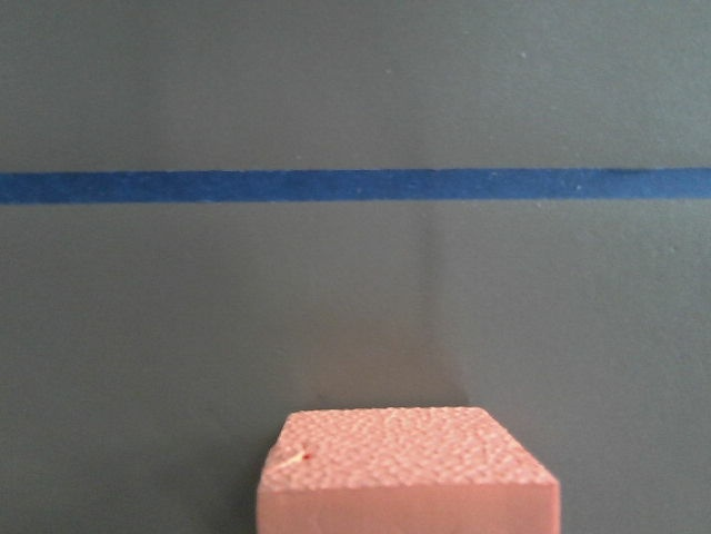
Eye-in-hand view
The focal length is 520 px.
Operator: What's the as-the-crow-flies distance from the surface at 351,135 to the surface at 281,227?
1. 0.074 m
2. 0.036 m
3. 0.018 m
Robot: 2.
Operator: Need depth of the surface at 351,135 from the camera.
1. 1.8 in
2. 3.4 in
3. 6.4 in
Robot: 3.
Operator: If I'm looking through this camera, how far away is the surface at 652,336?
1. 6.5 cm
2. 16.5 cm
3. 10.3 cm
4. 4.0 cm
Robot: 2.
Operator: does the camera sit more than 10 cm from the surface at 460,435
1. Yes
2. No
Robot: 1.
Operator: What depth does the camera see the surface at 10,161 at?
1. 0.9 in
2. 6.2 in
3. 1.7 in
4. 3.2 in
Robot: 2.
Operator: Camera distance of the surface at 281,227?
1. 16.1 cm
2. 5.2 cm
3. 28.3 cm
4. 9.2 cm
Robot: 1.
